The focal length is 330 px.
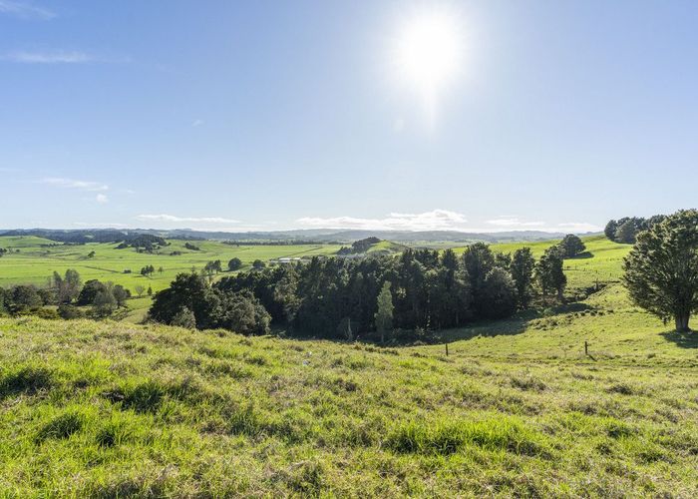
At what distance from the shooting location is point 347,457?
244 inches

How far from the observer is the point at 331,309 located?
78.6 meters

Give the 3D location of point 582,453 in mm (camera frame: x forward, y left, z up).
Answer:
(6719, -4691, -4091)

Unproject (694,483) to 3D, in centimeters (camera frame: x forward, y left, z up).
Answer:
(593, -612, -414)

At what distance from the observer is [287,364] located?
12148 millimetres

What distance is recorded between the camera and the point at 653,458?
22.7 feet

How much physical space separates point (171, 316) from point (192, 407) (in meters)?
54.3

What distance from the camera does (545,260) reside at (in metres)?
72.8

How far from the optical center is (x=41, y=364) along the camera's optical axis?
8.12 metres

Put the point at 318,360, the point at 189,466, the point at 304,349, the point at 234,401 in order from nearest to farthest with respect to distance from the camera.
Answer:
1. the point at 189,466
2. the point at 234,401
3. the point at 318,360
4. the point at 304,349

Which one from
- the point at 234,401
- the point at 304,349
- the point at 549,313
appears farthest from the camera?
the point at 549,313

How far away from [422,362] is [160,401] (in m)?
11.1

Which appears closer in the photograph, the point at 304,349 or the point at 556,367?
the point at 304,349

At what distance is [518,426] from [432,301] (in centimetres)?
6719

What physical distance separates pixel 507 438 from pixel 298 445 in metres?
4.29

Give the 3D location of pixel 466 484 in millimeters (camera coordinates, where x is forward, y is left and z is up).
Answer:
(5410, -1893, -3793)

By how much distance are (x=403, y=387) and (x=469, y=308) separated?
68.4m

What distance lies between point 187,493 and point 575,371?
63.1 feet

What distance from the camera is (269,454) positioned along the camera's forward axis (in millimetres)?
6102

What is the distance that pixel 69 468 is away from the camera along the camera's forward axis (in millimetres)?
4984

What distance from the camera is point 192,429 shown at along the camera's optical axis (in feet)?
22.0

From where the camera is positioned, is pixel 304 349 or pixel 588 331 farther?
pixel 588 331
